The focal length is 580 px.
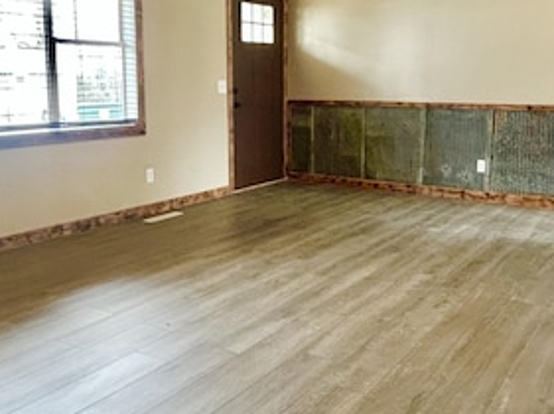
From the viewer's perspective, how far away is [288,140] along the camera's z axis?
700cm

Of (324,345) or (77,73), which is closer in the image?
(324,345)

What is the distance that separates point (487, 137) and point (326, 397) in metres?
4.19

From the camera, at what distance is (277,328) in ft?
9.35

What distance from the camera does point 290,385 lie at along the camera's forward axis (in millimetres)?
2339

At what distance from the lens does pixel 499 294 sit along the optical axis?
3297 millimetres

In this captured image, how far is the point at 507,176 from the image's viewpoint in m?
5.68

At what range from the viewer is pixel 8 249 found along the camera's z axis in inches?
163

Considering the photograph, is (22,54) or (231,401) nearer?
(231,401)

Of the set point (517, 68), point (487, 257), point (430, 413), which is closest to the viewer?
point (430, 413)

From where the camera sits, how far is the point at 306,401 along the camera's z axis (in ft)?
7.32

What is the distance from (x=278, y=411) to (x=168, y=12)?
13.3ft

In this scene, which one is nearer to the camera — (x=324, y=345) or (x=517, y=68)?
(x=324, y=345)

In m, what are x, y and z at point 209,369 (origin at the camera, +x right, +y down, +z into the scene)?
(-0.28, 0.66, 2.46)

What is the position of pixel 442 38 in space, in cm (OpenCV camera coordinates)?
(167, -171, 582)

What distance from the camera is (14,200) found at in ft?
13.7

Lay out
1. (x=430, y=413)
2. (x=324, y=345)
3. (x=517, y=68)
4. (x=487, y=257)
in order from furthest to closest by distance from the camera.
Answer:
(x=517, y=68) → (x=487, y=257) → (x=324, y=345) → (x=430, y=413)

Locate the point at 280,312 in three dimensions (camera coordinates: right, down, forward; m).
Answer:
(0.02, 0.53, 3.04)

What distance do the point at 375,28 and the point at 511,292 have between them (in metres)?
3.75

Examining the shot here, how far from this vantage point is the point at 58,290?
11.0 feet

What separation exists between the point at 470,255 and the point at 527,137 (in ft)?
6.82

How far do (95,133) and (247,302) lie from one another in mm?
2270

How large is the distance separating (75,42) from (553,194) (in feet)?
14.5
